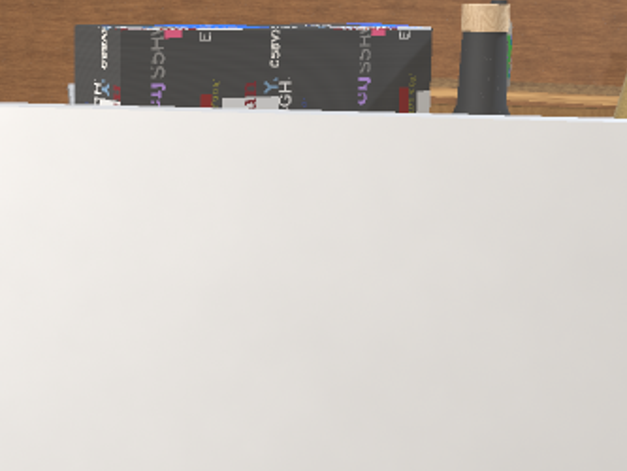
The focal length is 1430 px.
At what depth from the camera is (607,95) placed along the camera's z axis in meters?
2.438

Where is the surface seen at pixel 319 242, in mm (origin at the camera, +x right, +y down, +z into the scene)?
(3, 3, 686)

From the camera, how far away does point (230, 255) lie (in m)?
0.688

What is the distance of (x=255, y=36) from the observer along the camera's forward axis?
32.16 inches

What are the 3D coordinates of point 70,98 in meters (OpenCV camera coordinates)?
(-0.241, -0.135, 1.405)

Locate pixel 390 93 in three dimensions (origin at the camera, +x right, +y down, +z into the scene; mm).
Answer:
(48, -88, 881)

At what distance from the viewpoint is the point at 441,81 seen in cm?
265.0

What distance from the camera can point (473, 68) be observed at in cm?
90.2

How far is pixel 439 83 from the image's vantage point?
8.541 feet

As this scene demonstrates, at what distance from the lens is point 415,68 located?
35.00 inches

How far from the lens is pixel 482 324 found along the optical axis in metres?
0.691

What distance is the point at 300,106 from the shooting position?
84.3 cm
